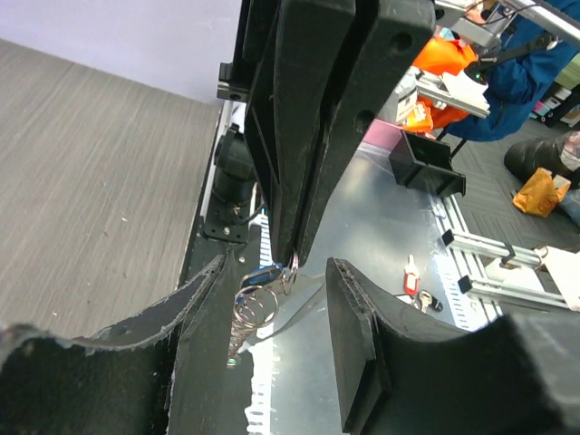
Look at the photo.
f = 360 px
(1) How far does the camera sit from the spot at (x=91, y=279), in centimeters? A rough figure will do. Format: JSON
Solution: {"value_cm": 45}
(2) How far off is the spot at (x=468, y=258) from whoever took this picture, in centimeters? A rough figure will do. Format: JSON
Solution: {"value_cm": 74}
(3) The spot at (x=161, y=178) to the spot at (x=283, y=146), how far, in centimeters? A rough figure will do. Format: JSON
Solution: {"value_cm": 49}
(4) Is the spot at (x=486, y=165) nearer the camera than the spot at (x=283, y=146), or is it the reverse? Format: JSON
Solution: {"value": "spot at (x=283, y=146)"}
(5) Tell me the distance from the viewpoint to the spot at (x=161, y=178). Answer in centimeters. A rough figure will do. Format: JSON
Solution: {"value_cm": 59}
(6) From this vantage point, how far off is the spot at (x=40, y=35), in centimeters? A rough figure will do. Format: JSON
Solution: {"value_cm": 68}
(7) depth from camera for the spot at (x=52, y=135)
Answer in centimeters. A rough figure will do. Format: JSON
Solution: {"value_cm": 56}
(8) Taking depth into account, what's the distance between the spot at (x=91, y=279) and the spot at (x=468, y=258), in centimeters? A rough figure will do. Format: JSON
Solution: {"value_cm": 69}
